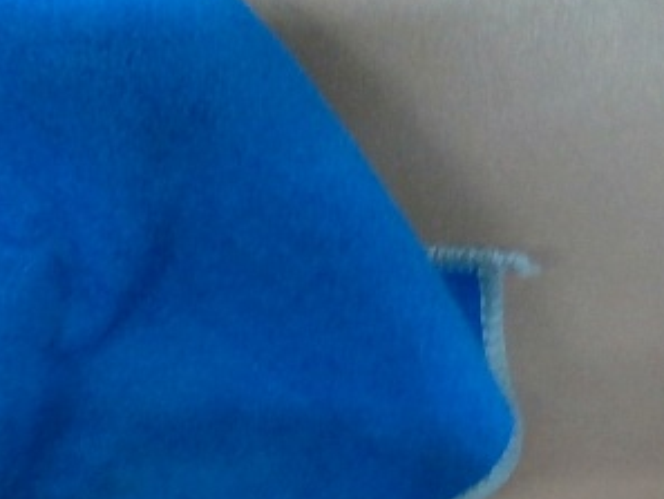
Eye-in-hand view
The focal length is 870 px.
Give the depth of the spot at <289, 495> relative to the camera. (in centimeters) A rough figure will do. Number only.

24

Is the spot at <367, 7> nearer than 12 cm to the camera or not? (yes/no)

no

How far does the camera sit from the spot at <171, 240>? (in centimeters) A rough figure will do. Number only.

22

